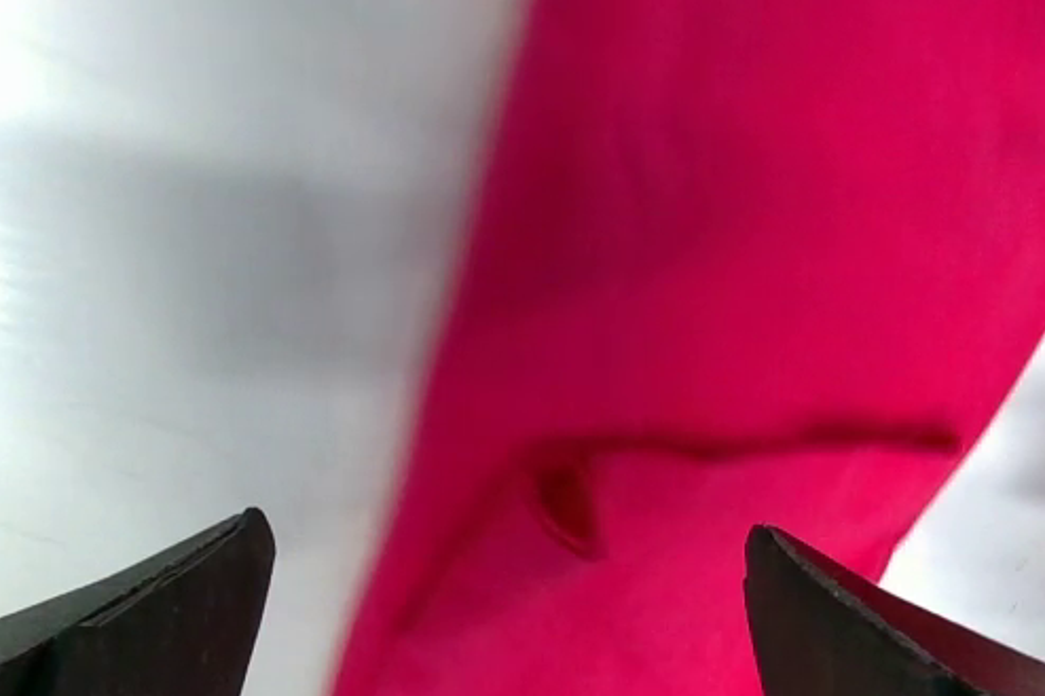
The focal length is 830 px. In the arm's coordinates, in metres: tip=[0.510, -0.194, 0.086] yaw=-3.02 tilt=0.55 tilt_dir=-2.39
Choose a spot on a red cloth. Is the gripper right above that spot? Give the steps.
Red cloth: pixel (811, 172)
Spot straight below the gripper: (394, 377)
Error right in the image ≈ 0.111 m
Error up in the image ≈ 0.040 m
Image right, in the arm's axes = (cos(yaw), sin(yaw)) = (cos(-3.02), sin(-3.02)) = (-0.993, -0.121)
Image up, in the arm's axes = (-sin(yaw), cos(yaw)) = (0.121, -0.993)
Move = error right × image right + error up × image up = 0.111 × (-0.993, -0.121) + 0.040 × (0.121, -0.993) = (-0.105, -0.053) m
Target = tip + move = (0.510, -0.194) + (-0.105, -0.053) = (0.405, -0.247) m
Length of the move = √((-0.105)² + (-0.053)²) = 0.118 m
Lined up (within 0.02 m)? 0.118 ≥ 0.02, so no
